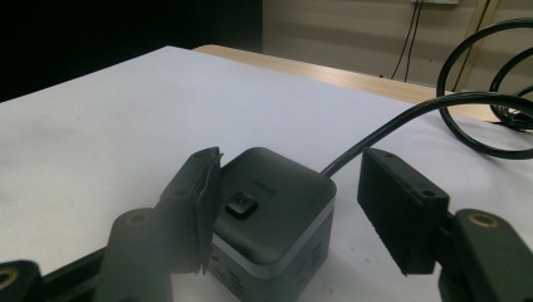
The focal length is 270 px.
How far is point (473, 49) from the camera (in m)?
1.08
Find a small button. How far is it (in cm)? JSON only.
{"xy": [241, 205], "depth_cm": 12.5}
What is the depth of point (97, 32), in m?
0.75
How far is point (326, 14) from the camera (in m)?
1.34
